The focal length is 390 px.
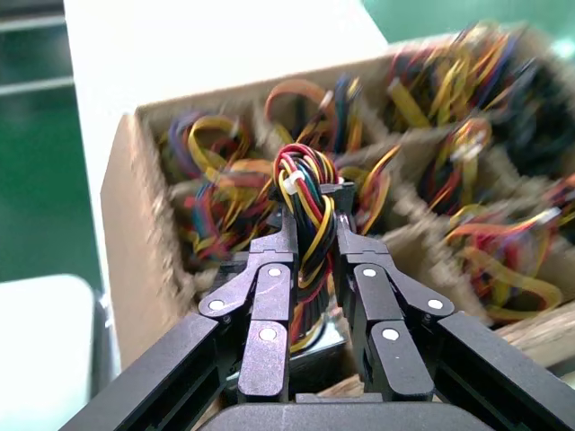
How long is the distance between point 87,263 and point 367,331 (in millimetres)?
1400

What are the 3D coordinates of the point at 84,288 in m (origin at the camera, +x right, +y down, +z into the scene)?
(-0.542, 0.195, 1.035)

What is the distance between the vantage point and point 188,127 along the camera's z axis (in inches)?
11.79

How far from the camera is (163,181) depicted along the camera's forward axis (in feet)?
0.954

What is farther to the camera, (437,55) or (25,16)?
(25,16)

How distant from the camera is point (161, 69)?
0.670 m

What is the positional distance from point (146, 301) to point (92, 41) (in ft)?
2.089

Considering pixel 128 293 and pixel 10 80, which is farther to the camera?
pixel 10 80

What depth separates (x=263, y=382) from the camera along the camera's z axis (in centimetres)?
7.5

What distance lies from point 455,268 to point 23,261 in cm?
144.0

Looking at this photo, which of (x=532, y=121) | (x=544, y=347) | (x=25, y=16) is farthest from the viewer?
(x=25, y=16)

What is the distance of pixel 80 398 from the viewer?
914 millimetres

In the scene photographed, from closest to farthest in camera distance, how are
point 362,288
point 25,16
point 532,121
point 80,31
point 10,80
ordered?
point 362,288 < point 532,121 < point 80,31 < point 25,16 < point 10,80

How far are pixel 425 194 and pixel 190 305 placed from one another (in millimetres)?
219

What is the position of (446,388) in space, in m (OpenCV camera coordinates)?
(0.039, 0.042, 0.095)

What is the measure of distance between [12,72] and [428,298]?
2064 millimetres

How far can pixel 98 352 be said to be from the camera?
996 mm

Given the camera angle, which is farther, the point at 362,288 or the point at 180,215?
the point at 180,215

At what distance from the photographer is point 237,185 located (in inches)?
10.87

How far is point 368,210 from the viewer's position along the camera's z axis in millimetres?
285

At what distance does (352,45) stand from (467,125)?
19.67 inches

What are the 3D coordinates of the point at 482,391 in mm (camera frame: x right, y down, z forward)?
(43, 39, 84)

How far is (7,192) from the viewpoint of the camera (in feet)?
4.633
